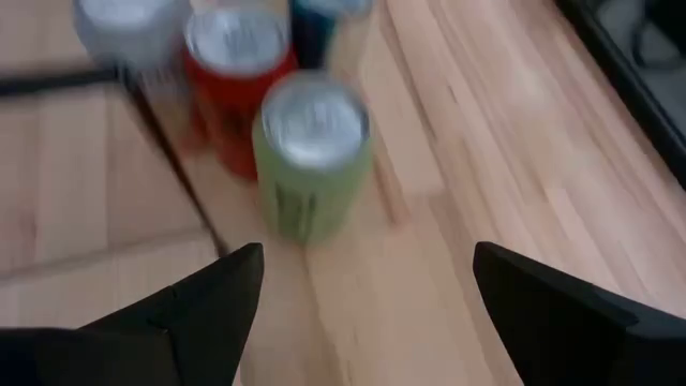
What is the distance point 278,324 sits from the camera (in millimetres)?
245

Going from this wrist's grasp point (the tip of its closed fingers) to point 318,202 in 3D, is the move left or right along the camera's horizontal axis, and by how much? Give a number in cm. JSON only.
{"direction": "left", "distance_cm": 2.2}

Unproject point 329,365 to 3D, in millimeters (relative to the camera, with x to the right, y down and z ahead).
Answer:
(-8, 117, 239)

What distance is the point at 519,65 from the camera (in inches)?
15.33

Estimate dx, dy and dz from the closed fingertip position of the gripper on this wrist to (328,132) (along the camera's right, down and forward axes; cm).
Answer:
(-1.7, -5.0, 6.1)

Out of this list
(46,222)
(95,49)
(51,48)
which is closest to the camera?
(95,49)

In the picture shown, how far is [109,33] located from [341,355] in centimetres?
24.2

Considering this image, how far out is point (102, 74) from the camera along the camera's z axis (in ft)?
0.32

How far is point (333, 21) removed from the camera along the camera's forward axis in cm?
19.5

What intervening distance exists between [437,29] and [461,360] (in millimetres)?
342

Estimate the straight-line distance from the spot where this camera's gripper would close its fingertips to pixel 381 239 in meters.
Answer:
0.17

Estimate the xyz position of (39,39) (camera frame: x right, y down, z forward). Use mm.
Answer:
(-275, -143, 313)

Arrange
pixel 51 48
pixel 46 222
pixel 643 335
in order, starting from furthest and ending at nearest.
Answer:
1. pixel 51 48
2. pixel 46 222
3. pixel 643 335

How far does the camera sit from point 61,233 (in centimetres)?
24.7

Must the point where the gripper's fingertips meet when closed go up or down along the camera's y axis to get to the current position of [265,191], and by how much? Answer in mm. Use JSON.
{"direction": "up", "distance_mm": 21}

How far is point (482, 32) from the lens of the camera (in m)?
0.40

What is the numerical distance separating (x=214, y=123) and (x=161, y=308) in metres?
0.17

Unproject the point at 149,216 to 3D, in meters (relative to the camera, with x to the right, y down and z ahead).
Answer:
(-0.145, 0.015, 0.261)

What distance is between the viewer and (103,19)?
0.18m

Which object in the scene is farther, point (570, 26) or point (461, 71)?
point (570, 26)

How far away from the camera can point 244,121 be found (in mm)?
204

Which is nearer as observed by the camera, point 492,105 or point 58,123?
point 58,123

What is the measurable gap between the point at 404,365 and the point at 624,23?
493 millimetres

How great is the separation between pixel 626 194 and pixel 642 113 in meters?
0.11

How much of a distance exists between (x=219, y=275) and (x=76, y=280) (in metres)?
0.17

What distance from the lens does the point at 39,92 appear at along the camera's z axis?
0.10m

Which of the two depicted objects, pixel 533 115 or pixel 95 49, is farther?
pixel 533 115
